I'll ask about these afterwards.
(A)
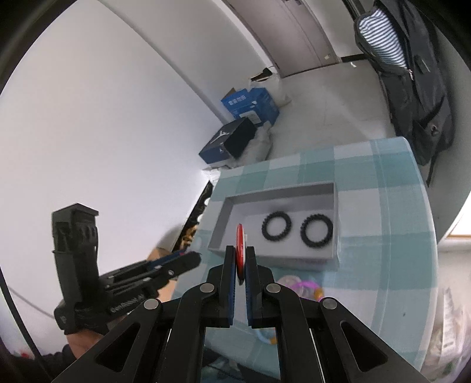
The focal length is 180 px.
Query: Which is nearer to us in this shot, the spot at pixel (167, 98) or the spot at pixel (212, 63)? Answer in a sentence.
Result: Of the spot at pixel (212, 63) and the spot at pixel (167, 98), the one nearer the lens is the spot at pixel (167, 98).
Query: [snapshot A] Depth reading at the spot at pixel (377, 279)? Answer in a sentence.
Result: The camera is separated from the spot at pixel (377, 279) by 147 millimeters.
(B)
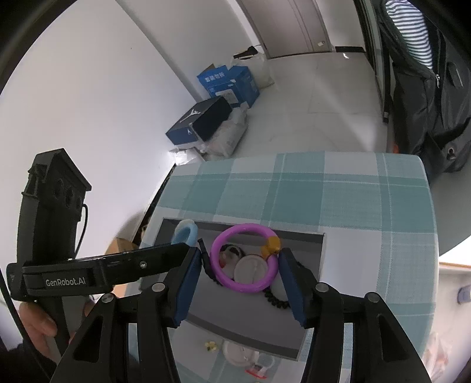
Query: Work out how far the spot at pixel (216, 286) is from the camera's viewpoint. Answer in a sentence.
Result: The spot at pixel (216, 286) lies at roughly 195 millimeters from the camera.
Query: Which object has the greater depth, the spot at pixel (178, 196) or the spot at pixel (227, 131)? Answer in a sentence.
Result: Of the spot at pixel (178, 196) and the spot at pixel (227, 131), the more distant from the viewpoint is the spot at pixel (227, 131).
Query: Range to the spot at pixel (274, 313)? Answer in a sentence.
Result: The spot at pixel (274, 313) lies at roughly 151 millimeters from the camera.
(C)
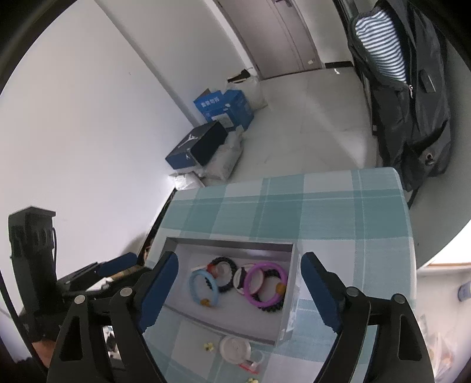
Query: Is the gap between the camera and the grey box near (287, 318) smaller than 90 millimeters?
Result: no
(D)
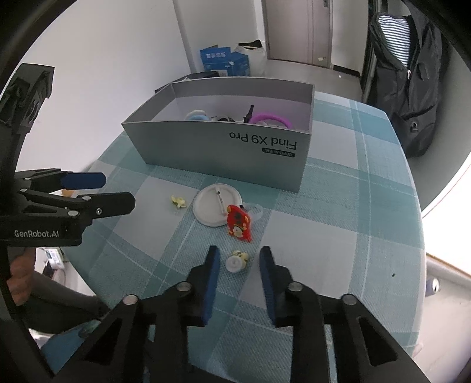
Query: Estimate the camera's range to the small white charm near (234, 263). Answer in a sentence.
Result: The scene depth at the small white charm near (234, 263) is 116 millimeters.
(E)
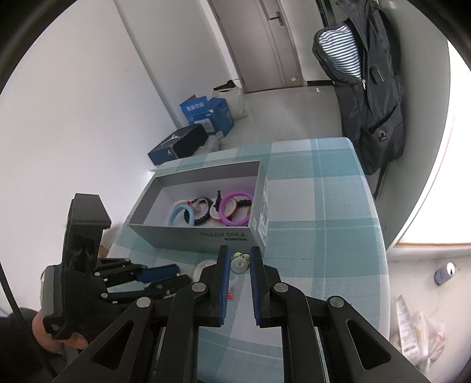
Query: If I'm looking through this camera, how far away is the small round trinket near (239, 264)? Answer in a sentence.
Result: The camera's distance to the small round trinket near (239, 264) comes out to 114 millimeters.
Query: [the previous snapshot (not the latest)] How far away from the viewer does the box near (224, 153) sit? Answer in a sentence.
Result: The box near (224, 153) appears at a camera distance of 145 millimeters.
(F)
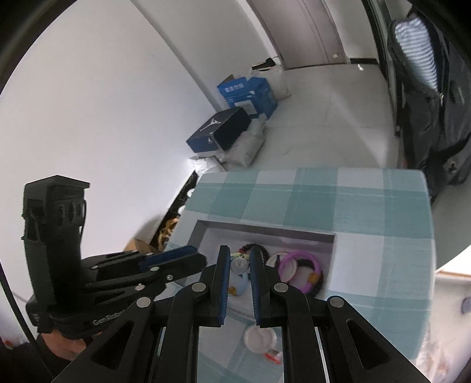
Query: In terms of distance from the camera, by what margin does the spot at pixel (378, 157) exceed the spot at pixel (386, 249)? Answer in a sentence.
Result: The additional distance from the camera to the spot at pixel (378, 157), beyond the spot at pixel (386, 249), is 516 millimeters.
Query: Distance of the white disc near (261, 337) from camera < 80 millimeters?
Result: no
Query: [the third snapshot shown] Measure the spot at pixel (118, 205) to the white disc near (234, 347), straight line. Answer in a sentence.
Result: The direct distance between the spot at pixel (118, 205) and the white disc near (234, 347) works out to 965 millimeters.
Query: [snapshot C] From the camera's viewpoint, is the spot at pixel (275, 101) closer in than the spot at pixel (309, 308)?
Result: no
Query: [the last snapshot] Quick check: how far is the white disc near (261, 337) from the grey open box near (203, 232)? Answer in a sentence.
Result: The vector from the white disc near (261, 337) to the grey open box near (203, 232) has a length of 166 millimeters.
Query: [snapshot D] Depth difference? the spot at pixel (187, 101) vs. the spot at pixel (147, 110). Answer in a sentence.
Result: With the spot at pixel (147, 110) set to zero depth, the spot at pixel (187, 101) sits at 39 millimeters.
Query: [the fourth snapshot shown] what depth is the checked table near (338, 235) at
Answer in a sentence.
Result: Relative to the camera, the checked table near (338, 235) sits at a depth of 122 millimeters.
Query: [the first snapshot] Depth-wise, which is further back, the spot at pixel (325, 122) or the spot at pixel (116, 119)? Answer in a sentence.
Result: Between the spot at pixel (325, 122) and the spot at pixel (116, 119), the object deeper in the scene is the spot at pixel (325, 122).
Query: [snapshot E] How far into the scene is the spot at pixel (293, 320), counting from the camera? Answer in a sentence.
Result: The camera is separated from the spot at pixel (293, 320) by 53 millimeters.
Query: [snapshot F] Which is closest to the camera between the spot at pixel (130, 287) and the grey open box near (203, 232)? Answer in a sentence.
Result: Of the spot at pixel (130, 287) and the grey open box near (203, 232), nearest the camera position is the spot at pixel (130, 287).
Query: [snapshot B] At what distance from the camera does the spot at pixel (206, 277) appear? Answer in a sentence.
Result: The distance between the lens and the spot at pixel (206, 277) is 208 millimeters.
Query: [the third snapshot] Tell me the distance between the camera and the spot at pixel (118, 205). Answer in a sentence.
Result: The spot at pixel (118, 205) appears at a camera distance of 863 millimeters.
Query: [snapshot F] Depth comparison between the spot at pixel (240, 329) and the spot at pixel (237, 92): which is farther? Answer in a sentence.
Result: Of the spot at pixel (240, 329) and the spot at pixel (237, 92), the one sitting further away is the spot at pixel (237, 92).
